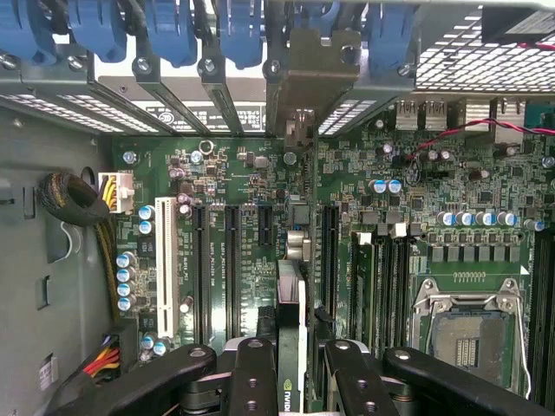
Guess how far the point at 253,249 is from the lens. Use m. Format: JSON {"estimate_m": 0.220}
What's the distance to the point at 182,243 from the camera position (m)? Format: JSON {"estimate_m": 0.217}
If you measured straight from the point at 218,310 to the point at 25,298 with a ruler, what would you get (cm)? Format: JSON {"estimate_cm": 10.6}
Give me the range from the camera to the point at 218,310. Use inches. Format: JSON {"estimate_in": 8.7}
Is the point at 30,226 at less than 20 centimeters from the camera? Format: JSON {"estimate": true}
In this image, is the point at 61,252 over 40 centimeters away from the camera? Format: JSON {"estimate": false}
